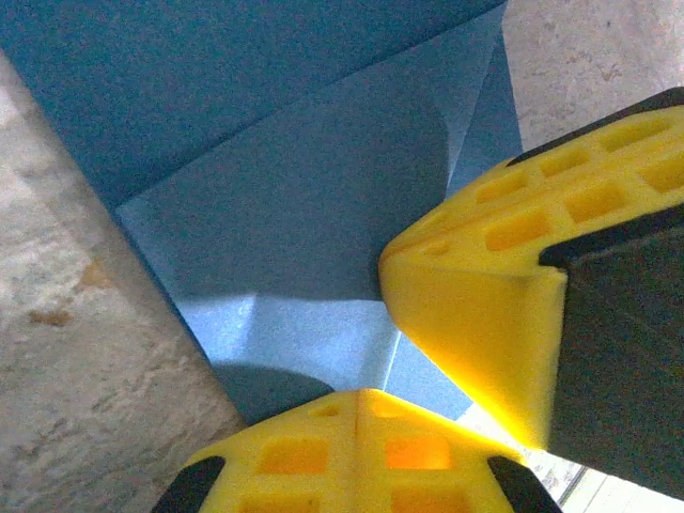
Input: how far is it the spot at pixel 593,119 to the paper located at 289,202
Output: 10.9 centimetres.
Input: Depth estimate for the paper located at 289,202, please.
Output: 7.5 centimetres.
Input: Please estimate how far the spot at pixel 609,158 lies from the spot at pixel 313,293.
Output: 5.7 centimetres.
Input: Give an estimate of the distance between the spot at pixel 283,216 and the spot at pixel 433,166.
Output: 3.8 centimetres.
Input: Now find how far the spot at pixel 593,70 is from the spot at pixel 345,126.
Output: 9.3 centimetres.
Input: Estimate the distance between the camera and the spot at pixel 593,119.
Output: 13.0 centimetres.
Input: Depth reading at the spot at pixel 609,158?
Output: 7.1 centimetres.
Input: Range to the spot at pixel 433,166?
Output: 9.3 centimetres.
